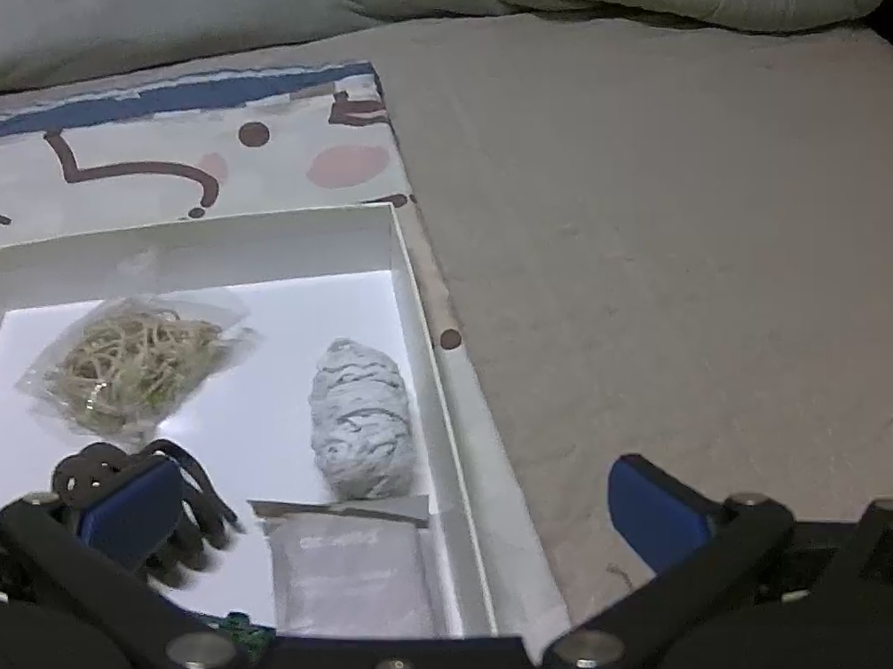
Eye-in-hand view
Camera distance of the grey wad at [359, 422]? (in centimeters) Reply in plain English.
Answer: From where the picture was taken, the grey wad at [359, 422] is about 28.9 cm away.
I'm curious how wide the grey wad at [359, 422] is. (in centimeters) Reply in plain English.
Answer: The physical width of the grey wad at [359, 422] comes out to 4.6 cm.
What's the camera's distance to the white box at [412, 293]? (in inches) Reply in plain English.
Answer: The white box at [412, 293] lies at roughly 13.5 in from the camera.
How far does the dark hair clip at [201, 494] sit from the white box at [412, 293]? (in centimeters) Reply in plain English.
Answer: The vector from the white box at [412, 293] to the dark hair clip at [201, 494] has a length of 14.6 cm.
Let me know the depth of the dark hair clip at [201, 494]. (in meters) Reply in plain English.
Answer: The estimated depth of the dark hair clip at [201, 494] from the camera is 0.277 m.
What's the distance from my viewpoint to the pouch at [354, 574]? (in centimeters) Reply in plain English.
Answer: The z-distance from the camera to the pouch at [354, 574] is 25.5 cm.
